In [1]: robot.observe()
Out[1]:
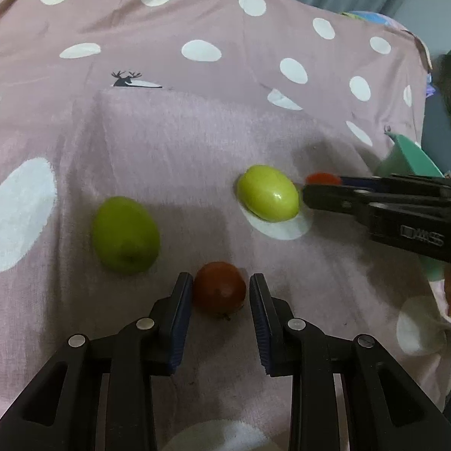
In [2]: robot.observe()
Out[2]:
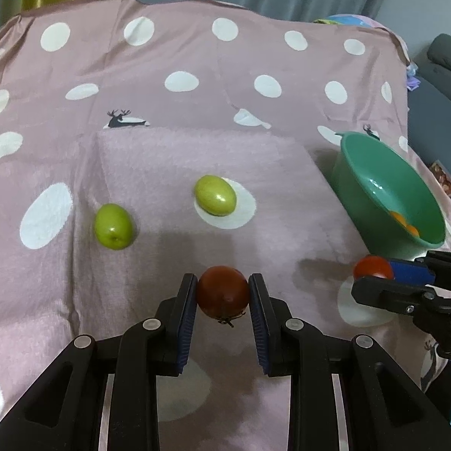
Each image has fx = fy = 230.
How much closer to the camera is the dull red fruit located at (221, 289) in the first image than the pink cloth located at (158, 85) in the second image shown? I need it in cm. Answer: 28.5 centimeters
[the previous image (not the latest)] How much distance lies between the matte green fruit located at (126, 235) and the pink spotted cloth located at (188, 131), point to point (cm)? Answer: about 11.2 centimeters
